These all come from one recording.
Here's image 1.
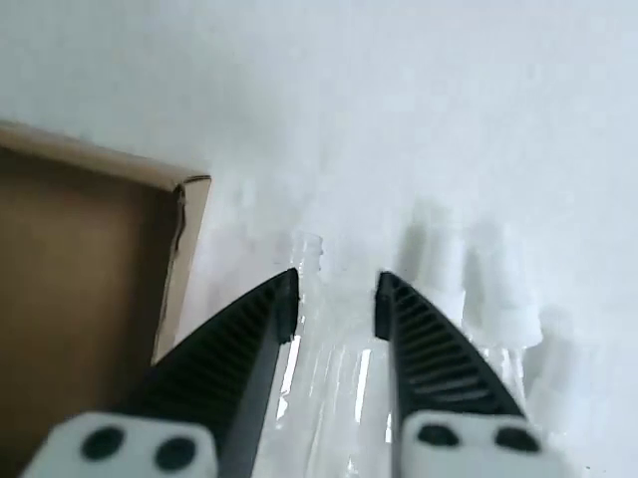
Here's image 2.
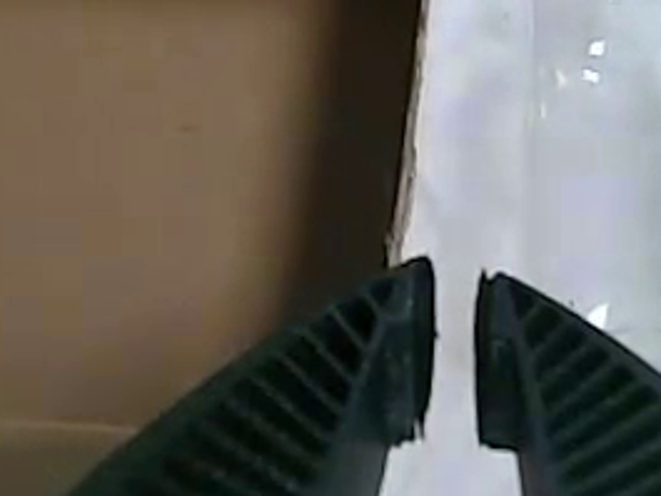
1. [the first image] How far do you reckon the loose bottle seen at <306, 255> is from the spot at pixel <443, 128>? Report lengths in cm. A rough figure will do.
Around 8 cm, point to point.
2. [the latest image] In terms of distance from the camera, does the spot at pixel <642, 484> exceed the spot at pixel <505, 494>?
No.
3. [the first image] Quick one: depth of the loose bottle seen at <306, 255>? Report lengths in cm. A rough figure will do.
20 cm or so.
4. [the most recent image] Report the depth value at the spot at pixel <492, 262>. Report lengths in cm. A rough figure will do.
Its depth is about 22 cm.
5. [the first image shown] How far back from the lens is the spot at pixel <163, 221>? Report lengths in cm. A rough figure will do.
Looks like 19 cm.
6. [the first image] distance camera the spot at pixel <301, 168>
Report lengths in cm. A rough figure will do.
Roughly 19 cm.
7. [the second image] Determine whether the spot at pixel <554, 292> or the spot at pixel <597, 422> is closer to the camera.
The spot at pixel <597, 422>.
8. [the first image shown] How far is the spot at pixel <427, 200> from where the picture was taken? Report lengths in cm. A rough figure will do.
That's 20 cm.
